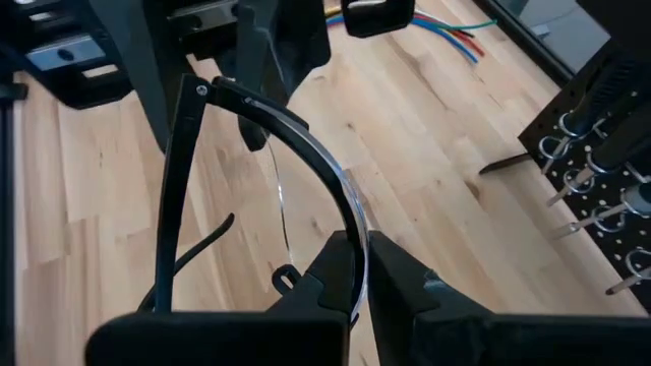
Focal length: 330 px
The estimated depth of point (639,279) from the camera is 0.280 meters.
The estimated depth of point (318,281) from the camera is 0.068 meters.
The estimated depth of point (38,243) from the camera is 0.353 meters.
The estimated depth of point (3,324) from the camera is 0.315 meters.
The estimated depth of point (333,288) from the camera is 0.065 meters.
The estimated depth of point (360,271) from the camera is 0.091 meters.
